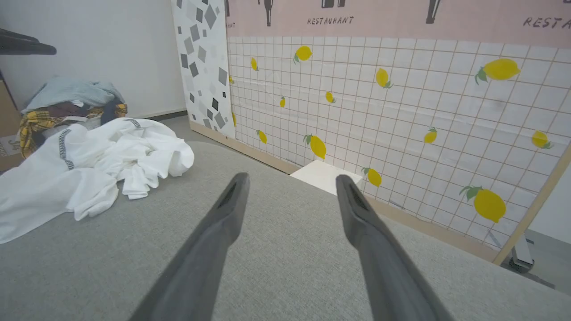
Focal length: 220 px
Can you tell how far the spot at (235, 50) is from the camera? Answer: 105.3 centimeters
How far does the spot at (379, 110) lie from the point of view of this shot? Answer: 72.0 centimeters
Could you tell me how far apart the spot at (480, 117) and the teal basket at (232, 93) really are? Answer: No teal basket in this image
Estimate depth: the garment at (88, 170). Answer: 29.8 centimeters
